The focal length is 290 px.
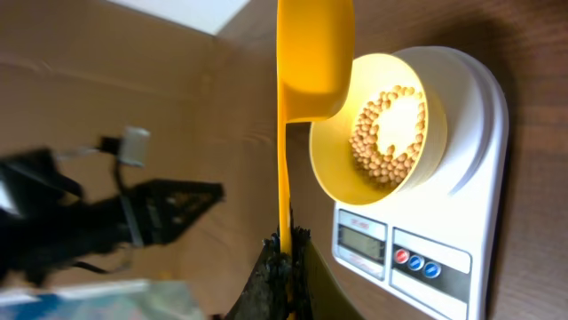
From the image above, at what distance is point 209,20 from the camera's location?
84.4cm

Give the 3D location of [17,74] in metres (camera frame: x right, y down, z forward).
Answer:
(-0.657, -0.210, 0.711)

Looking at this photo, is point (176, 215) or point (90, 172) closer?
point (176, 215)

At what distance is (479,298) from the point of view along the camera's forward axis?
20.0 centimetres

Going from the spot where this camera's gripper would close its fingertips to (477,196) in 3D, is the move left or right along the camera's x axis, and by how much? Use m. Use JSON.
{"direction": "right", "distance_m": 0.139}

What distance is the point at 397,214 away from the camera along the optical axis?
0.257 metres

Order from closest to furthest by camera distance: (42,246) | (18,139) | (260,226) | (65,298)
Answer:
(42,246), (260,226), (18,139), (65,298)

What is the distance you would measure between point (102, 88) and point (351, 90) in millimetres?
790

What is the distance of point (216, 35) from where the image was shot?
0.918 metres

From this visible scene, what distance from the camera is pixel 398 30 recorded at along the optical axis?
0.306m

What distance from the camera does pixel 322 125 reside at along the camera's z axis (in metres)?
0.277

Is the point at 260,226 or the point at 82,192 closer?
the point at 82,192

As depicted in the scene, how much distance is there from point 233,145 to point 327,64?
57.5cm

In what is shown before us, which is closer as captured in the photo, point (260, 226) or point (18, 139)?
point (260, 226)

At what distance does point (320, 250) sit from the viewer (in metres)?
0.374

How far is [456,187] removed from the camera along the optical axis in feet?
0.685

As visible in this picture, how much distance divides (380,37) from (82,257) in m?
0.405

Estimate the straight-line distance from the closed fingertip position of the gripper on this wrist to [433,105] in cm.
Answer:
15.3

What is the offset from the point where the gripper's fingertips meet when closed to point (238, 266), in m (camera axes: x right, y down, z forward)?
(-0.087, 0.182, 0.486)

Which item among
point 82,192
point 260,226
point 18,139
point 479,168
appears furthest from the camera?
point 18,139

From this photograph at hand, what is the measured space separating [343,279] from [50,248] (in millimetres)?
310

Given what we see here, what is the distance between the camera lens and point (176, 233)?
0.980 feet

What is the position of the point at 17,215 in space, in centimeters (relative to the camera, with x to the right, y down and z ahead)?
(-24.8, 5.4, 26.8)

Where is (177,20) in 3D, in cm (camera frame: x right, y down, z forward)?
(-31.1, -41.7, 86.1)

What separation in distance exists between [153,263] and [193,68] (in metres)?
0.630

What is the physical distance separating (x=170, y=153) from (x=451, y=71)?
82.7cm

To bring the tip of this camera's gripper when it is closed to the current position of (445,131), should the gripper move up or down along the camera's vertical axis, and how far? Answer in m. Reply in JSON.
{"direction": "up", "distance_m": 0.054}
